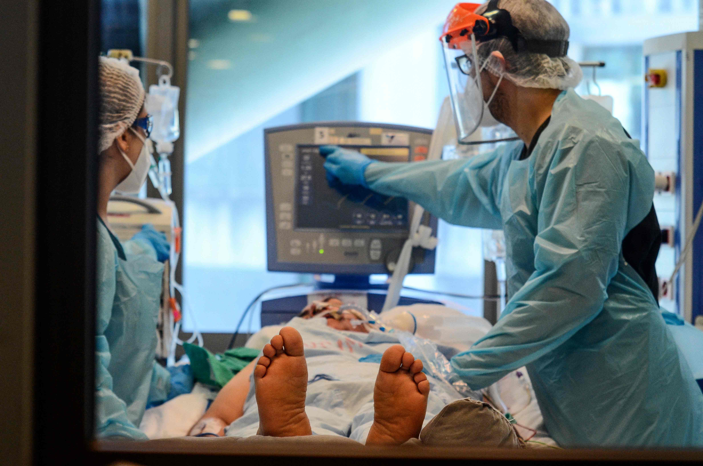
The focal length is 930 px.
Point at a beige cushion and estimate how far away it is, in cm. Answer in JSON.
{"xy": [470, 426], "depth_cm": 164.1}
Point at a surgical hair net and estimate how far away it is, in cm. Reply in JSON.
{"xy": [117, 99], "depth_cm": 205.1}
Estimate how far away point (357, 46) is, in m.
3.232
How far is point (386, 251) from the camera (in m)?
2.790
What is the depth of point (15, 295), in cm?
119.3
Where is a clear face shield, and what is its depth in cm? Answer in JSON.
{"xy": [464, 89], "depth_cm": 227.4}
